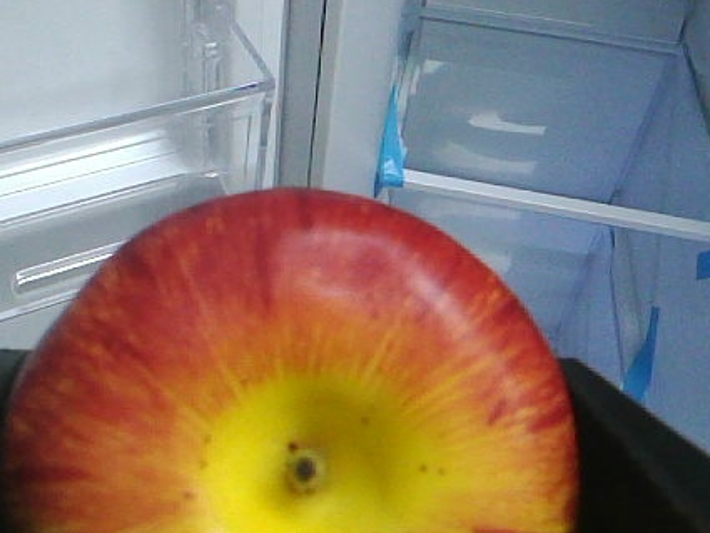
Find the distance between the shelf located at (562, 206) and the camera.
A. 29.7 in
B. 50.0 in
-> A. 29.7 in
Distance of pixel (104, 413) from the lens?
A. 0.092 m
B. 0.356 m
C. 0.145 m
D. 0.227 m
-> A. 0.092 m
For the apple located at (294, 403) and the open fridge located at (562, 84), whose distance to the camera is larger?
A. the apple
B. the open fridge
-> B. the open fridge
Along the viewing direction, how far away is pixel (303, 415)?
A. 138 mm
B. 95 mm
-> B. 95 mm
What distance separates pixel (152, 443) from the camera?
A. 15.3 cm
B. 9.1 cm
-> B. 9.1 cm
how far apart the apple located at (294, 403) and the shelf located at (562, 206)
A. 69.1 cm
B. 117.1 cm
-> A. 69.1 cm
